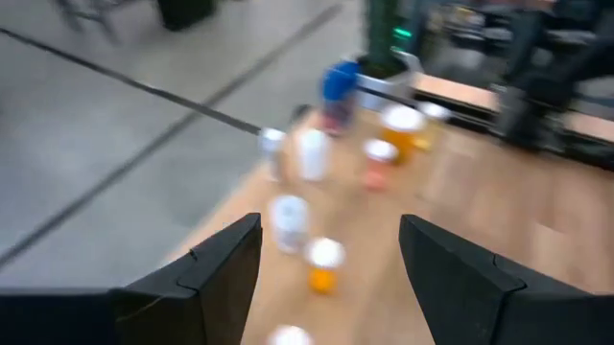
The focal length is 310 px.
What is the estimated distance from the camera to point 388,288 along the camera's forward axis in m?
0.300

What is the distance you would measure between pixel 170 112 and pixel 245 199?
198.0cm

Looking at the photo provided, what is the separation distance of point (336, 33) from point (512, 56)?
255.8 cm

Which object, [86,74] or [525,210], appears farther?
[86,74]

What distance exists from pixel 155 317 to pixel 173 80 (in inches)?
103.34

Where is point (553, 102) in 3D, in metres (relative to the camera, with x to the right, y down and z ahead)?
(0.451, -0.135, 0.567)

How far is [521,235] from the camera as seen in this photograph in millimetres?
505

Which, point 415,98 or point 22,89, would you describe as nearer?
point 415,98

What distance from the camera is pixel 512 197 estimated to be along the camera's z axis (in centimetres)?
55.8

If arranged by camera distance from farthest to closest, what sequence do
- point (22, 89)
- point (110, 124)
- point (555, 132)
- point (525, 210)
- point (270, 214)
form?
point (22, 89) > point (110, 124) > point (555, 132) > point (525, 210) > point (270, 214)

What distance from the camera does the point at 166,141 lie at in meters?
1.904

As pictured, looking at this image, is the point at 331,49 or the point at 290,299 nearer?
the point at 290,299

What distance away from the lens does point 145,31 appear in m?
2.936

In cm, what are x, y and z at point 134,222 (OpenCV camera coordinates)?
(-85.4, 23.4, 151.5)

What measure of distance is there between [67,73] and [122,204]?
5.216ft

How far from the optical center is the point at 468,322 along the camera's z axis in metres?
0.069

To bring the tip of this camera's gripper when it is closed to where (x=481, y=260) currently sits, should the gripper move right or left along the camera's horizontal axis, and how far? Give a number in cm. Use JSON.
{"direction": "right", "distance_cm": 2.9}

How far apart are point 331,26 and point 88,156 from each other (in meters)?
2.350

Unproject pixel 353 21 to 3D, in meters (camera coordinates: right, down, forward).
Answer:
(0.446, -1.533, 3.084)

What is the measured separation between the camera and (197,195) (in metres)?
1.627

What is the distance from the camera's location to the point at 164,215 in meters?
1.542

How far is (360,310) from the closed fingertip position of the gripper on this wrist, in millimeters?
210

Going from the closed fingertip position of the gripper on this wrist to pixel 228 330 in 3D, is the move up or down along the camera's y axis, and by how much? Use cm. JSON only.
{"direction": "down", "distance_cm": 1.8}

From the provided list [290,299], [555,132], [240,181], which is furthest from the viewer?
[240,181]

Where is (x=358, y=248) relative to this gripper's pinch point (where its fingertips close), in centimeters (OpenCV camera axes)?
(4.2, 5.9, 21.9)

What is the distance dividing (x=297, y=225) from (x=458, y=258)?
9.47 inches

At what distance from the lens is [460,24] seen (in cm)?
232.0
